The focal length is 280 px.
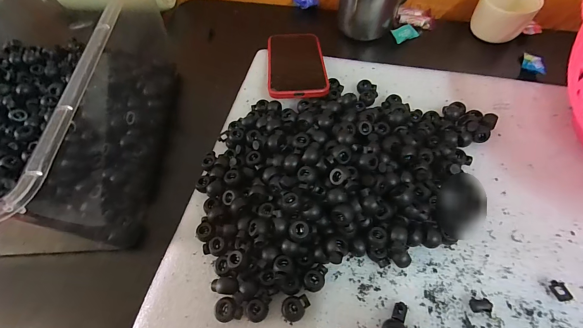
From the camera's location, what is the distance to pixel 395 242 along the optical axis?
22.8 cm

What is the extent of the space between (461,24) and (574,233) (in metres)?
0.31

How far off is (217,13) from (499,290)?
19.93 inches

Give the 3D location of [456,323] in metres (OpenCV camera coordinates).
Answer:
(0.127, 0.123, 0.217)

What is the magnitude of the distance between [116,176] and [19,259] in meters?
0.12

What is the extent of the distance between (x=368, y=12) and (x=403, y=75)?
0.326 feet

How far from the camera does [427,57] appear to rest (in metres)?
0.40

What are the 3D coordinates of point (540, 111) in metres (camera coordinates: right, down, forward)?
(0.277, -0.059, 0.311)

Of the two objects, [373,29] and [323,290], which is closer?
[323,290]

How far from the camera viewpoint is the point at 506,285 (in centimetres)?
22.9

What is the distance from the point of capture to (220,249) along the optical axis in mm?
247

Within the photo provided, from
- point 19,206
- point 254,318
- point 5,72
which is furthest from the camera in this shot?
point 5,72

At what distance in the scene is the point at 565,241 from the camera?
24.2 centimetres

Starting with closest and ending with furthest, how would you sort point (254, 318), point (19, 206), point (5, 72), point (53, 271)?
point (19, 206) < point (254, 318) < point (53, 271) < point (5, 72)

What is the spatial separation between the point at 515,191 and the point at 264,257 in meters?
0.24

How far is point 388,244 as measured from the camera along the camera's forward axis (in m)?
0.23

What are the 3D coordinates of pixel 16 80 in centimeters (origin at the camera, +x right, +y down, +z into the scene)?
(-32.1, -9.7, 32.7)

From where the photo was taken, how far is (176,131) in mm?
349

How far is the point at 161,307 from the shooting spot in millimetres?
238

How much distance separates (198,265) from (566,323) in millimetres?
296

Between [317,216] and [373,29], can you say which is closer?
[317,216]

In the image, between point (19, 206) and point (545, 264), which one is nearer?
point (19, 206)

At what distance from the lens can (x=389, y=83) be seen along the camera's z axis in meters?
0.34
